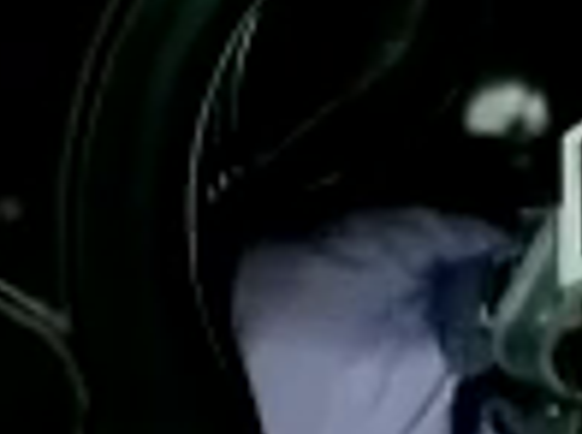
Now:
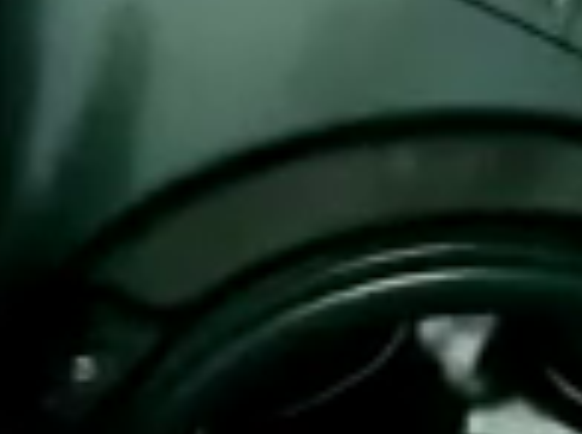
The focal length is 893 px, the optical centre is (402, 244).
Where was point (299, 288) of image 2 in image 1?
out of view
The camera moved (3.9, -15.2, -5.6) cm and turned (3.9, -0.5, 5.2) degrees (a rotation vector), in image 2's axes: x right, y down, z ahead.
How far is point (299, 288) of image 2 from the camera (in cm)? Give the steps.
Match in image 1: out of view, so can't triangulate
Depth ~ 32.7 cm
